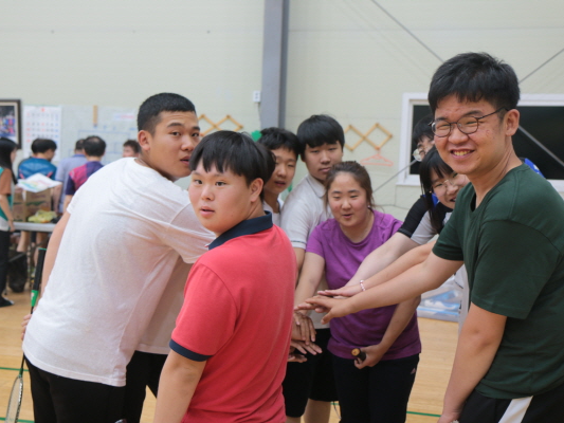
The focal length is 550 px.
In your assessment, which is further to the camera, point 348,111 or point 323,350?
point 348,111

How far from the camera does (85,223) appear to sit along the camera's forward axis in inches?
57.8

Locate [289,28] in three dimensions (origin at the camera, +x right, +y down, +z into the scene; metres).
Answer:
(0.09, -2.28, 6.79)

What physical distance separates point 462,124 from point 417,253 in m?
0.77

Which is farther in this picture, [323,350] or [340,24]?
[340,24]

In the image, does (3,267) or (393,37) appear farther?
(393,37)

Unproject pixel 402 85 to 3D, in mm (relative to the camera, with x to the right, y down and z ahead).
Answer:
(1432, -1502, 6523)

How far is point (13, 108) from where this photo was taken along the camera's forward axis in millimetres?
7430

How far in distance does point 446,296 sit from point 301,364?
3.66 metres

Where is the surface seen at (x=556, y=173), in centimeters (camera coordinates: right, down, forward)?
(310, -42, 625)

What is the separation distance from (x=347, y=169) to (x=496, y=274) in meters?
1.02

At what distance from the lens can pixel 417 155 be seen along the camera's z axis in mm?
2270

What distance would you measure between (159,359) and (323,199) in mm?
922

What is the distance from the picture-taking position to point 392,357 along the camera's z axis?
197 centimetres

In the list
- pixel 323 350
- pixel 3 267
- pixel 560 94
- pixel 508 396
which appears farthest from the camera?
pixel 560 94

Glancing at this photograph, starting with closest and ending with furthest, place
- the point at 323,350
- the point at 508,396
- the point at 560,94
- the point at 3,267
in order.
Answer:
the point at 508,396, the point at 323,350, the point at 3,267, the point at 560,94

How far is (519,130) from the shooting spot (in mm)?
6306

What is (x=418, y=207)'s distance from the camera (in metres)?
2.04

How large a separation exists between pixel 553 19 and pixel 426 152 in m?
5.21

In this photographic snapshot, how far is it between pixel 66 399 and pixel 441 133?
3.83 feet

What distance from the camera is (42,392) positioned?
1558 millimetres

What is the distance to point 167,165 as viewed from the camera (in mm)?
1601

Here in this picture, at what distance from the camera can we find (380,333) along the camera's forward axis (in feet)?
6.52
